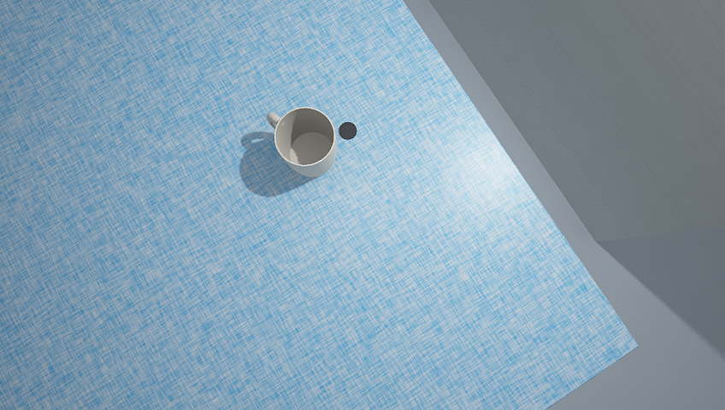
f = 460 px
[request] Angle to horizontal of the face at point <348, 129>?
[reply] About 0°.
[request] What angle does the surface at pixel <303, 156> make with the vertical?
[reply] About 90°.
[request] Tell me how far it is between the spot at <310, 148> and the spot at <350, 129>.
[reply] About 6.0 cm.
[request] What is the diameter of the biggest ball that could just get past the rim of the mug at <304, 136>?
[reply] About 6.8 cm.
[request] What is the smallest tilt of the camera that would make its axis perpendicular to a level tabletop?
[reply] About 8°.
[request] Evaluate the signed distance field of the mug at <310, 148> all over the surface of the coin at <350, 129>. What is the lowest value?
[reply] About 1.4 cm.
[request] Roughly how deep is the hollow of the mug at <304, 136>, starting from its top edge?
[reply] About 8.5 cm.
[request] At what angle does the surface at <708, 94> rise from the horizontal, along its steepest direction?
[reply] About 90°.
